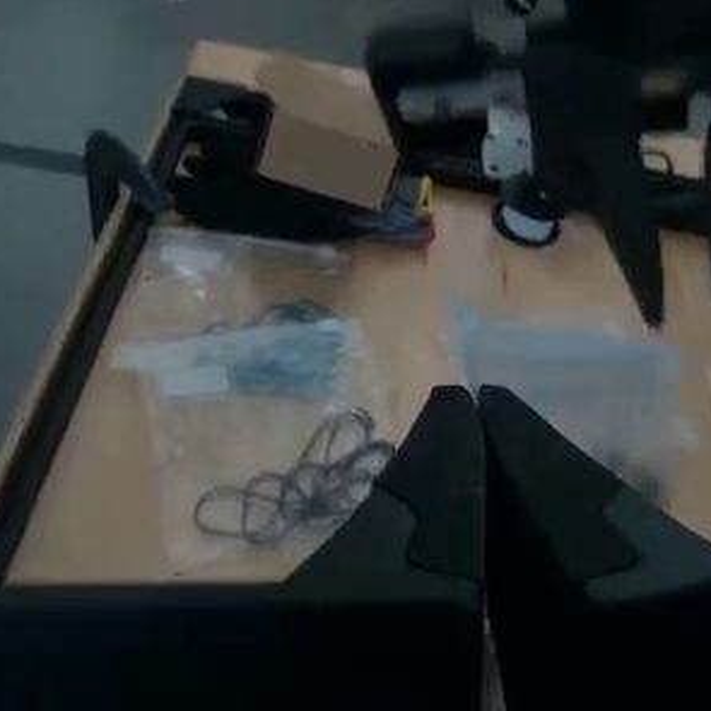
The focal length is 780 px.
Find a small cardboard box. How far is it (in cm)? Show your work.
Position in the image: (326, 153)
Edge pixels: (273, 114), (396, 155)
Size in the image = sqrt((396 - 273)**2 + (155 - 114)**2) = 130 px
Real size ~ 9.7 cm
Distance from the camera = focal length * real size / size in the image = 780 * 9.7 / 130 = 58.2 cm
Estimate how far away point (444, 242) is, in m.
0.701
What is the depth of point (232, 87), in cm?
77.1
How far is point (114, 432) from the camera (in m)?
0.500
